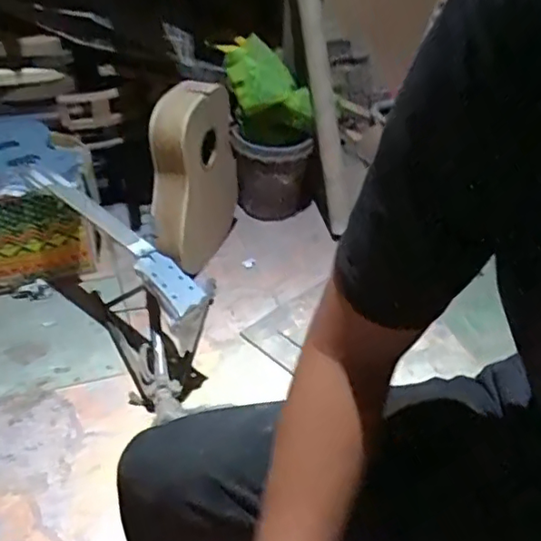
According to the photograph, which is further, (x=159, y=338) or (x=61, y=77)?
(x=61, y=77)

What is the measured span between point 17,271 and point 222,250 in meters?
0.56

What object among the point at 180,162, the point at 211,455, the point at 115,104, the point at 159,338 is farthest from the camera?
the point at 115,104

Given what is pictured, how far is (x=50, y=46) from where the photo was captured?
155.6 cm

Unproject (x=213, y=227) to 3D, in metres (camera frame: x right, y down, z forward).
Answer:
(-0.166, -0.126, 1.649)

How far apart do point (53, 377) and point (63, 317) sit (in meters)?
0.18

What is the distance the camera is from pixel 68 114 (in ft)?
5.24

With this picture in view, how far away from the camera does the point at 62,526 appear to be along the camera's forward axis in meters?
1.01

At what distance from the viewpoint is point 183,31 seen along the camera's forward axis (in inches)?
68.18

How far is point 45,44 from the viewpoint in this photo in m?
1.55

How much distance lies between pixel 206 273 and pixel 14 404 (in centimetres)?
57.7

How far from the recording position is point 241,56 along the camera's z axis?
1.66 m

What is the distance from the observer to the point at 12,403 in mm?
1206

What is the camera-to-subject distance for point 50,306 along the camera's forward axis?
4.771ft

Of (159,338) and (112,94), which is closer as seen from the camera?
(159,338)

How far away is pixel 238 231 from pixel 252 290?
0.27 m

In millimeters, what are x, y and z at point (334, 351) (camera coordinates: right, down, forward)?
(46, 58, 402)

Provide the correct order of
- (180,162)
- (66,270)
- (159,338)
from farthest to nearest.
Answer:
1. (66,270)
2. (180,162)
3. (159,338)

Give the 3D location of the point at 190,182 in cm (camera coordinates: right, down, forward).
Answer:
(-20.4, -22.2, 142.7)

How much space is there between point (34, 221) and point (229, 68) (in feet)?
2.26

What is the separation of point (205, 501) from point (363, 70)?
175.8 cm

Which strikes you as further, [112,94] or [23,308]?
[112,94]

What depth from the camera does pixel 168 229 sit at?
1414 millimetres
